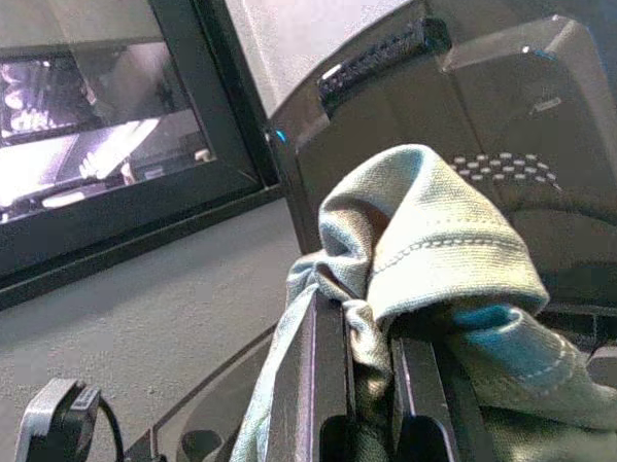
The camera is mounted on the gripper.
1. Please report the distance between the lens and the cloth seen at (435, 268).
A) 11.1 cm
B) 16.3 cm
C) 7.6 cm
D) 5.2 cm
C
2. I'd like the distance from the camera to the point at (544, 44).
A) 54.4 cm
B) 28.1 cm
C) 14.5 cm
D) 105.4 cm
B
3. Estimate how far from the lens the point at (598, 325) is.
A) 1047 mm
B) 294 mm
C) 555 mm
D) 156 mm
B
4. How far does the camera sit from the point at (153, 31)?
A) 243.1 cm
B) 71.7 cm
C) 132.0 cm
B
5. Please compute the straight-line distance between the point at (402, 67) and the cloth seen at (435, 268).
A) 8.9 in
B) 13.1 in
B
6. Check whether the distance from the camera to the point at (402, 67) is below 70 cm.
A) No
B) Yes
B
